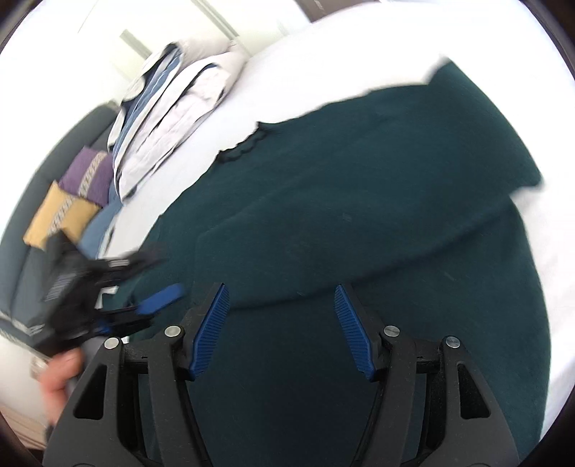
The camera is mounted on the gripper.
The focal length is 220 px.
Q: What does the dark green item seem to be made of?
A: Soft fabric
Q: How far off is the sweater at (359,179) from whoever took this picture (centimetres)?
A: ~15.7 centimeters
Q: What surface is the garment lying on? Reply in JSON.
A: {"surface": "white tabletop"}
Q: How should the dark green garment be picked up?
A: Pinch a fold or edge of the cloth gently and lift it slowly so it doesn't snag or bunch up.
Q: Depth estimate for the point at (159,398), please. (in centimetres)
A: ~4.1 centimeters
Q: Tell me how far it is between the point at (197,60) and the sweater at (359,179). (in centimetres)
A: ~80.6 centimeters
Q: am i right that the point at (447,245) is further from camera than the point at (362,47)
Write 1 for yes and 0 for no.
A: 0
